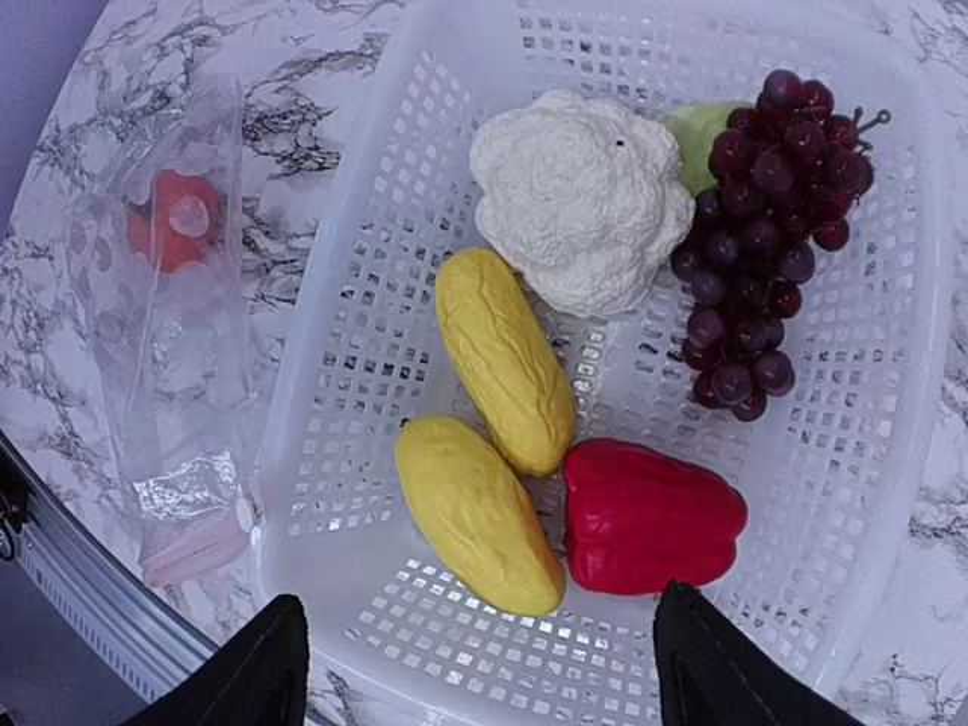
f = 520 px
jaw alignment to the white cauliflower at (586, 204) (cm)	right 5.0 and up 5.2
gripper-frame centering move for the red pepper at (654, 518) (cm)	right 7.7 and down 6.4
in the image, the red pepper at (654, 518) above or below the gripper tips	above
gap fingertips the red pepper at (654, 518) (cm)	13.8
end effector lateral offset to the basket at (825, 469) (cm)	right 16.8
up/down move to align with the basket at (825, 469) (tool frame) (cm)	down 5.0
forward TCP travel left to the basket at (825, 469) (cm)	10.0
